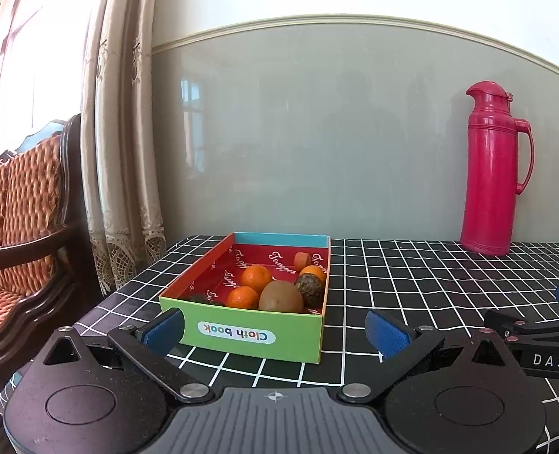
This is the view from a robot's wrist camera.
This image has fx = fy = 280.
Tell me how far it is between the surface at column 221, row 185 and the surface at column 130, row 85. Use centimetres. 37.4 centimetres
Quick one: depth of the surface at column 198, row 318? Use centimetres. 25.2 centimetres
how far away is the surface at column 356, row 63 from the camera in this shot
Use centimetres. 55.5 centimetres
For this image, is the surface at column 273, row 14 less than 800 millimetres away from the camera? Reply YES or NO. YES
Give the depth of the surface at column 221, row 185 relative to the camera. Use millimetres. 689 millimetres
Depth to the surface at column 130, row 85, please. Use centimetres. 57.5 centimetres
